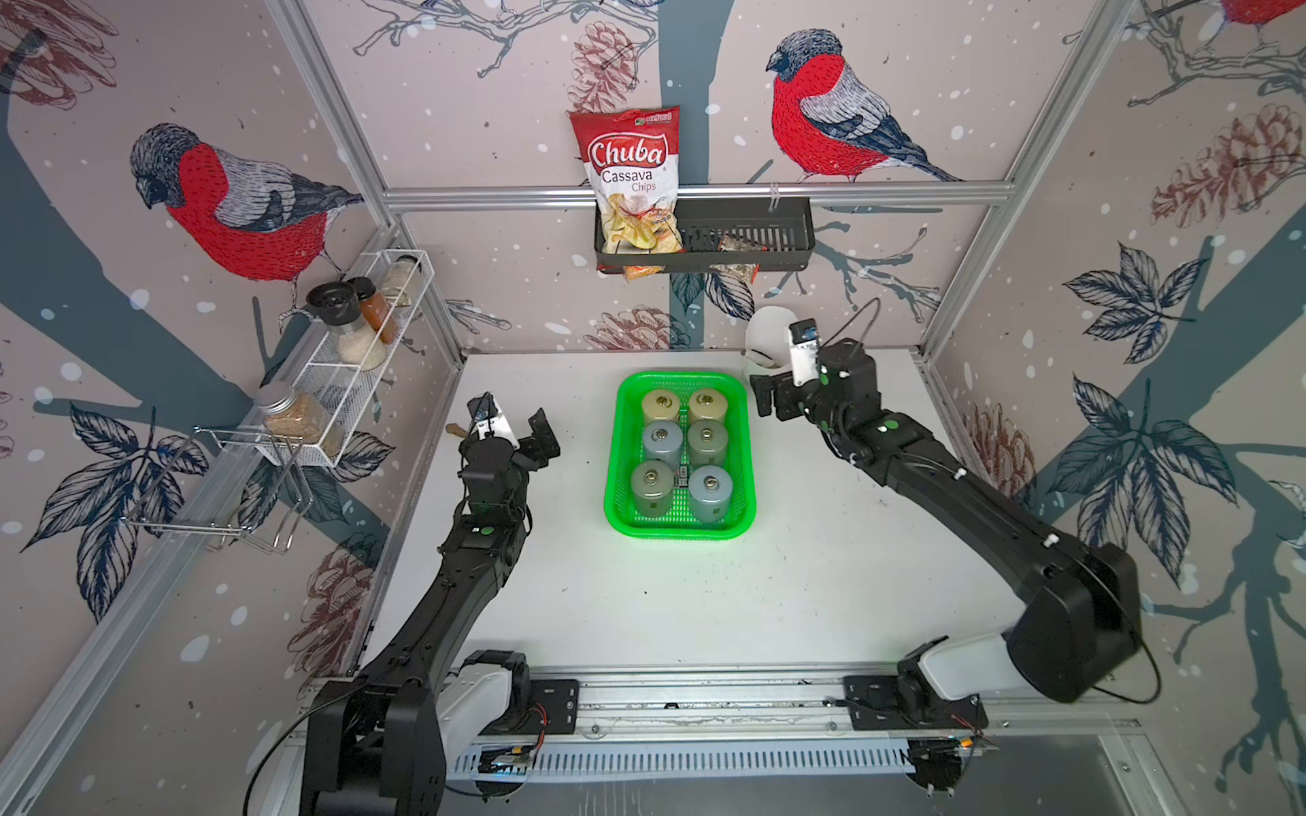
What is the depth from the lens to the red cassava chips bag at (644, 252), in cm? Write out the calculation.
Edge pixels: (605, 253), (683, 250)
Real span ~ 14.1 cm
Apparent span = sqrt((683 - 605)**2 + (253 - 250)**2) = 78 px
Focal length ~ 490 px
Distance from the camera = focal length * real span / apparent span = 490 * 14.1 / 78 = 88.6 cm
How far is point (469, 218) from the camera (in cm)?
101.4
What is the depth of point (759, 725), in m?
0.73
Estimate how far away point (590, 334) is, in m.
1.24
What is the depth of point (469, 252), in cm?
107.7
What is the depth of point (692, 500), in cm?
89.7
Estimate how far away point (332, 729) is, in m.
0.39
